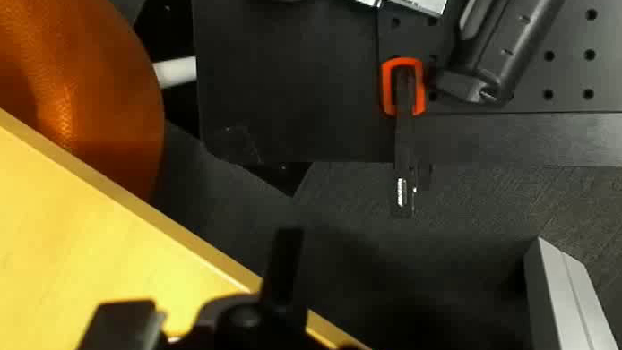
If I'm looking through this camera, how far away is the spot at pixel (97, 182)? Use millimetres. It's 581 mm away.
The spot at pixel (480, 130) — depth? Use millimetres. 458 mm.
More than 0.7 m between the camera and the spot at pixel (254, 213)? Yes
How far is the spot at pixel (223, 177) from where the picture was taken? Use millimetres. Its depth is about 1488 mm.
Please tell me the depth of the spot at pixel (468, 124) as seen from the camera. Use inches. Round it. About 18 in from the camera.
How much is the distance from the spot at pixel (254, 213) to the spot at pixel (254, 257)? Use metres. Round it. They're about 0.10 m apart.
